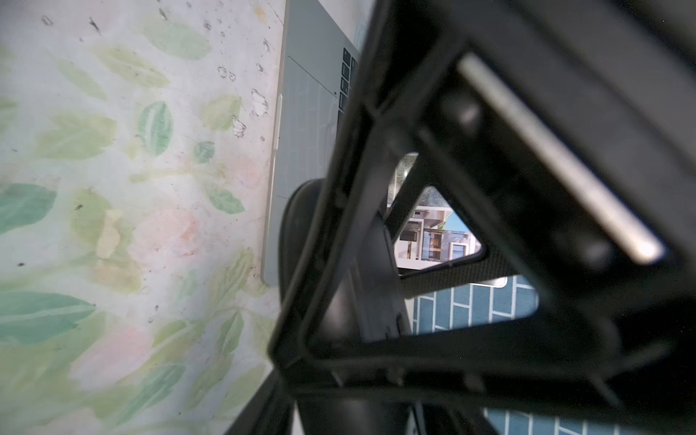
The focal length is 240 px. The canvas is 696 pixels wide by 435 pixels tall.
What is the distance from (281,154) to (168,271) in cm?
14.4

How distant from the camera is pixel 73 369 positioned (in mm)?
147

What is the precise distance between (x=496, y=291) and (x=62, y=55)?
65.9cm

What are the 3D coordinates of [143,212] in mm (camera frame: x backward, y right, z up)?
(-172, -147, 9)

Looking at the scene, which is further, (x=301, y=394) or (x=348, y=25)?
(x=348, y=25)

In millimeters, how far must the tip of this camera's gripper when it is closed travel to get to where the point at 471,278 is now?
59

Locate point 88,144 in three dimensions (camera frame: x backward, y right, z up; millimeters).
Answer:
(-149, -161, 46)

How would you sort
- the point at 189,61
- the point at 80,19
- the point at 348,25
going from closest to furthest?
the point at 80,19 < the point at 189,61 < the point at 348,25

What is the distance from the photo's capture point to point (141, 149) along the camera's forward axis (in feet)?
0.56

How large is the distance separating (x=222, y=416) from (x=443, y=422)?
0.24 meters

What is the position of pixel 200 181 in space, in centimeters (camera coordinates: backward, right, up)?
(-20.2, -12.6, 3.4)

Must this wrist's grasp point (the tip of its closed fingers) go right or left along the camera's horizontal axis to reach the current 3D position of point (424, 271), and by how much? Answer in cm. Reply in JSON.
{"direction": "right", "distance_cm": 3.3}

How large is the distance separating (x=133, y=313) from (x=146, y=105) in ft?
0.45

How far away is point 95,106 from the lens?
0.15 metres

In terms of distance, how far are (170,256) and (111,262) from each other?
3.3 cm

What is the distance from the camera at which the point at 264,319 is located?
10.10 inches

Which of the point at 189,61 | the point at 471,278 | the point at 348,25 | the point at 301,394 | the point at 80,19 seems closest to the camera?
the point at 301,394

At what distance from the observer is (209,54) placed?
0.20 m

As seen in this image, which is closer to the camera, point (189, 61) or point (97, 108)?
point (97, 108)

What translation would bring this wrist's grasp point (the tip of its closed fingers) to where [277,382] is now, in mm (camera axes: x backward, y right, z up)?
(19, -24, 5)

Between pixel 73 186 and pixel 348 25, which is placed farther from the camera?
pixel 348 25

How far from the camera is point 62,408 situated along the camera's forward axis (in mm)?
145

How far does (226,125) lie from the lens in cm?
21.8

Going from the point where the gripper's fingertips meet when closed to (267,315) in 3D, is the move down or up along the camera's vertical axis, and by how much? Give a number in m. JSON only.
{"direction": "down", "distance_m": 0.039}

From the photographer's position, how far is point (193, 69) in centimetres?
19.4

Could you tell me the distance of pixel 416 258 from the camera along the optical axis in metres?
0.40

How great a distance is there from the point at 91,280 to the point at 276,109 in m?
0.20
